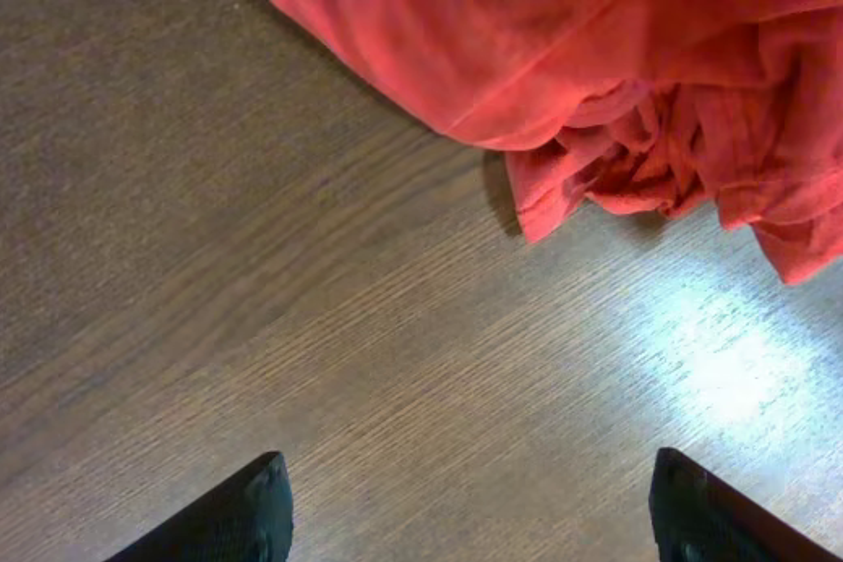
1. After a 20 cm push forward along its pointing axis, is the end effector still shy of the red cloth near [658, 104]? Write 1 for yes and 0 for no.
0
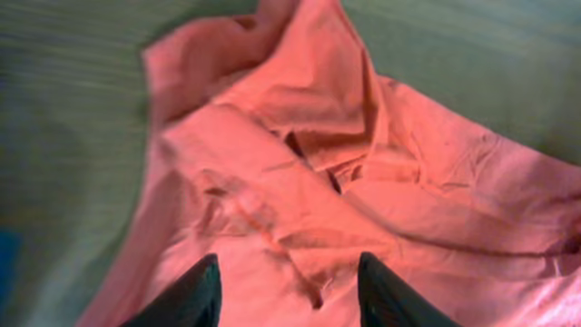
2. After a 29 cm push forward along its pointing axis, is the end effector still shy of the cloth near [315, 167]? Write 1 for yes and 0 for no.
0
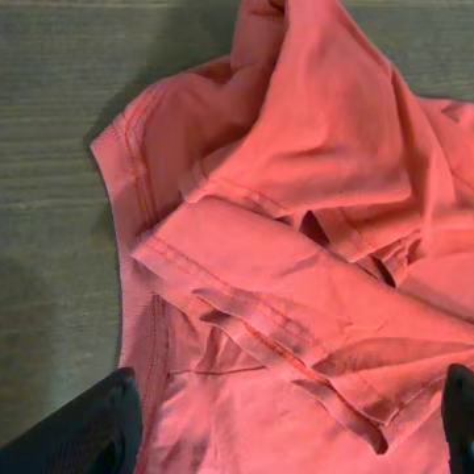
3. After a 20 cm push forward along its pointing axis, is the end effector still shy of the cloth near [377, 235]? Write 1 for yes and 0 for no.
0
